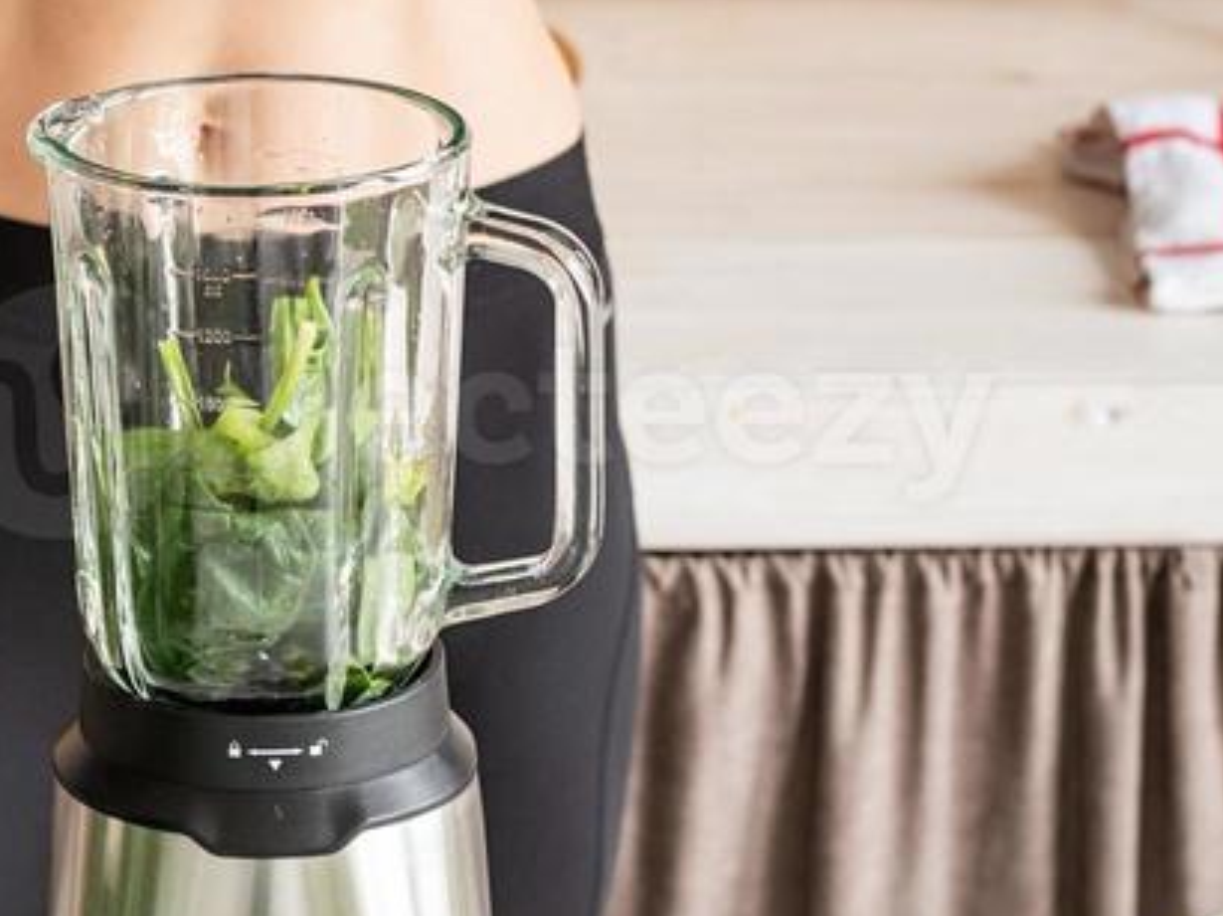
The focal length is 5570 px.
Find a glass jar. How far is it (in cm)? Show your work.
Position in the image: (287, 380)
Endpoints: (252, 76), (329, 702)
Apparent span = √((329 − 252)² + (702 − 76)²) = 631 px
True span ≈ 18.8 cm
Distance = focal length × true span / apparent span = 5570 × 18.8 / 631 = 166.0 cm
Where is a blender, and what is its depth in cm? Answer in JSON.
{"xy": [281, 711], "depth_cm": 163.6}
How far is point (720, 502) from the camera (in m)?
2.571
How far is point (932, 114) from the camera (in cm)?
295.8
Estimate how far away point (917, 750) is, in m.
2.646
